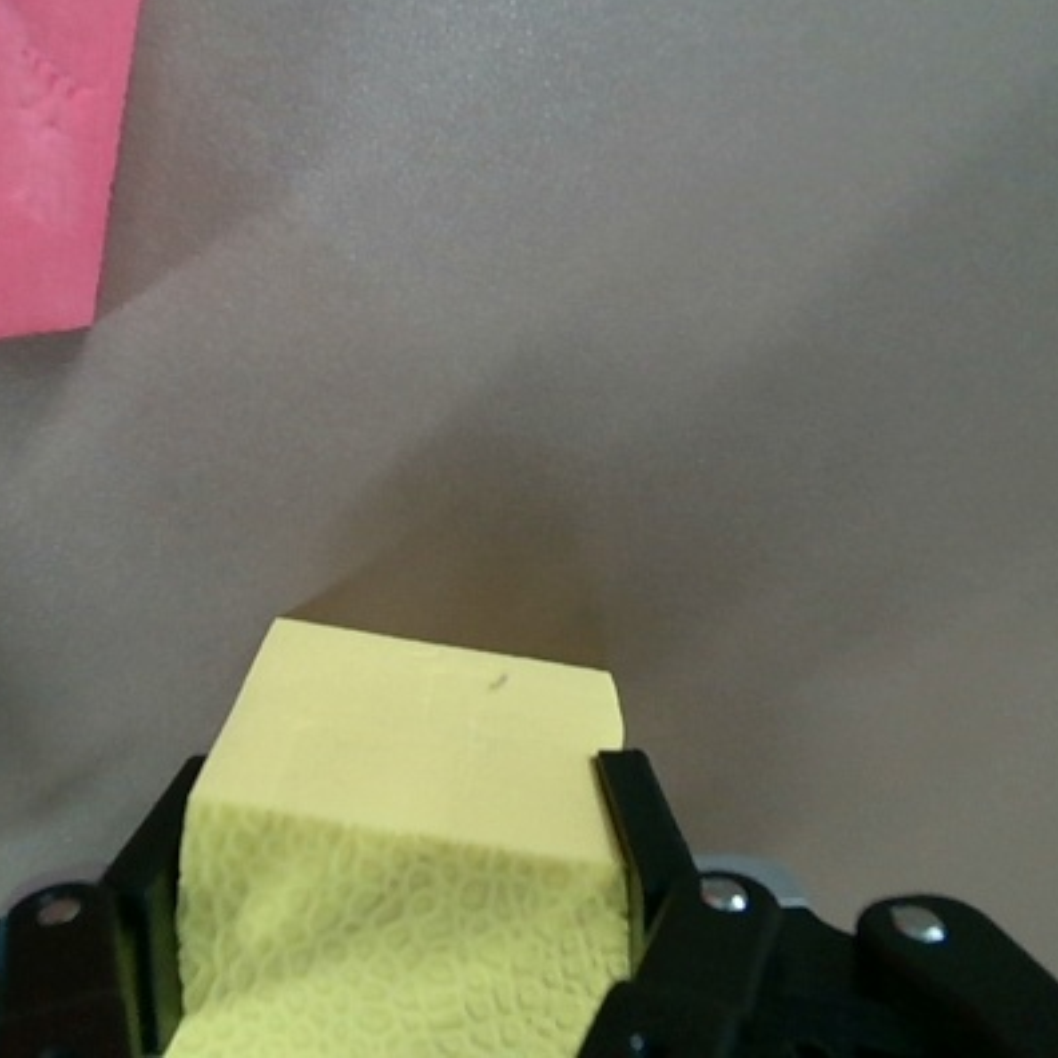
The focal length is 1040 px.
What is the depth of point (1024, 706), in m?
0.186
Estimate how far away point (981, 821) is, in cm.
18.9
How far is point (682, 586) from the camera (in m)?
0.181
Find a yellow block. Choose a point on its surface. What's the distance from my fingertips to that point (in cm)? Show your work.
Where the fingertips would meet: at (416, 797), depth ≈ 16.4 cm
Yellow block: at (404, 877), depth ≈ 12.4 cm
Ahead = object depth − fingertip depth = 12.4 − 16.4 = -4.0 cm
Right of the fingertips ≈ 0.1 cm
Down from the fingertips ≈ -0.5 cm
Total distance = √(ahead² + right² + down²) = √((-4.0)² + 0.1² + (-0.5)²) = 4.0 cm
